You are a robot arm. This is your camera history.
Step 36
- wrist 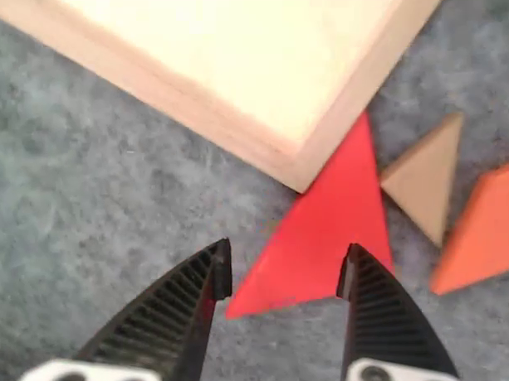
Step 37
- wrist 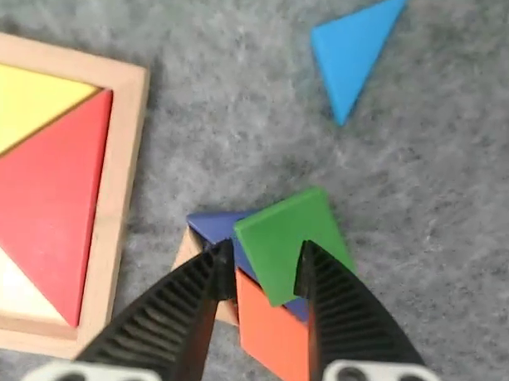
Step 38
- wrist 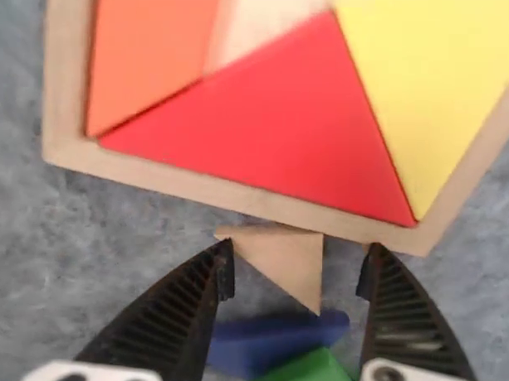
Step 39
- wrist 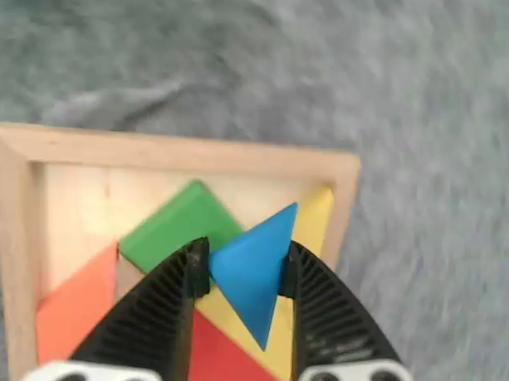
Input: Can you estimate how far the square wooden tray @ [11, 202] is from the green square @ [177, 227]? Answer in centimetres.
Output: Approx. 5.4 cm.
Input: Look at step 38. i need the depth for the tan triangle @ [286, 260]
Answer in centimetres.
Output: Approx. 12.2 cm.
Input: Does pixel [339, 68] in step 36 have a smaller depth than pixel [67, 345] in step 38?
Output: Yes.
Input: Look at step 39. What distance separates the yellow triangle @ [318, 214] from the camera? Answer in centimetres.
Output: Approx. 15.9 cm.
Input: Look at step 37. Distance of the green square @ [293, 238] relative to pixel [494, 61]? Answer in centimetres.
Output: Approx. 10.1 cm.
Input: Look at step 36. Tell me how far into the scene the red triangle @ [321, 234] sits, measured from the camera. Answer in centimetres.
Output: Approx. 14.6 cm.
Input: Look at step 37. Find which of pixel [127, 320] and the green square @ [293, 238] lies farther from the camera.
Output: The green square @ [293, 238].
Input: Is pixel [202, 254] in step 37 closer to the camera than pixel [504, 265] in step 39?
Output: Yes.
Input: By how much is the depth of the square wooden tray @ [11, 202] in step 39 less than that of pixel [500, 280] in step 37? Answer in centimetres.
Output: 4.3 cm.
